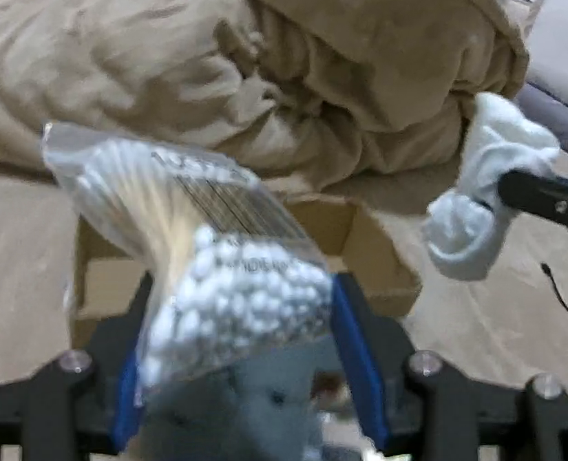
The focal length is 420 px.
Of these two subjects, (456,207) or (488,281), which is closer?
(456,207)

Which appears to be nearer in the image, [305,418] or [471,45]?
[305,418]

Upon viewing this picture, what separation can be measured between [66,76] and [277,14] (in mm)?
253

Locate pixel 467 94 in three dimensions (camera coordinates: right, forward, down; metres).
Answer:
(0.299, 0.608, -0.208)

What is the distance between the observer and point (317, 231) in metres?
0.401

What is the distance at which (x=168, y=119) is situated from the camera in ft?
1.362

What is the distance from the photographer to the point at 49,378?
72 mm

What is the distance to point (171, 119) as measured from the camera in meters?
0.416

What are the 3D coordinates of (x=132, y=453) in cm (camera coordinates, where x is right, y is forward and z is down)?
(-9.0, 22.6, 14.2)

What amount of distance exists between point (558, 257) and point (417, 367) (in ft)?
1.926

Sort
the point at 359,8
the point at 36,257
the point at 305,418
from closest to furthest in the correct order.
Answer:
the point at 305,418 → the point at 36,257 → the point at 359,8

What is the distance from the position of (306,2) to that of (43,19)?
307 millimetres

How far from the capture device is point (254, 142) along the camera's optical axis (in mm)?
465

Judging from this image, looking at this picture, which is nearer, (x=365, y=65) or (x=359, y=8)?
(x=359, y=8)

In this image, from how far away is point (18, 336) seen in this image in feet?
0.851

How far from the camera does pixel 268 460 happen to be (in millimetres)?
207

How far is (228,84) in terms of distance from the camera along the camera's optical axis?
0.426 metres

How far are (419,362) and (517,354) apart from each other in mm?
363

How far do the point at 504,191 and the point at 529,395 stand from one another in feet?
0.444

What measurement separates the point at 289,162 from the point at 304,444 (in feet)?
1.140

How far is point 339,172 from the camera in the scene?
53.2cm

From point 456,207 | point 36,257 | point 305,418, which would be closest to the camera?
point 456,207

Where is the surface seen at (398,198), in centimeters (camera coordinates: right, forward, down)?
(15.6, 56.0, -4.1)
